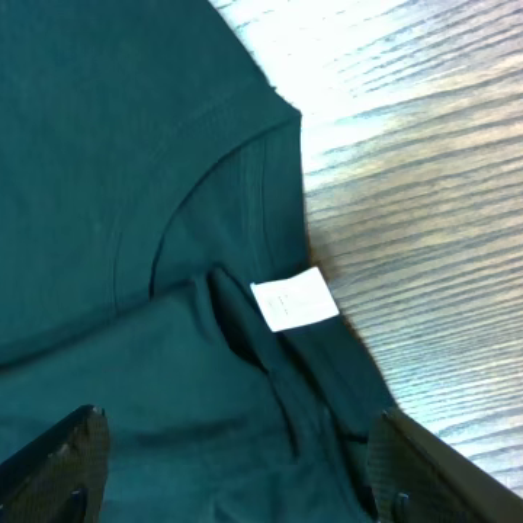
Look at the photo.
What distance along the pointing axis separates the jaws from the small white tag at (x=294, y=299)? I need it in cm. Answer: approx. 12.9 cm
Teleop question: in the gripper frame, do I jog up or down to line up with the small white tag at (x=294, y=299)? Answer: down
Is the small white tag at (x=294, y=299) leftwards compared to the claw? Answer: no
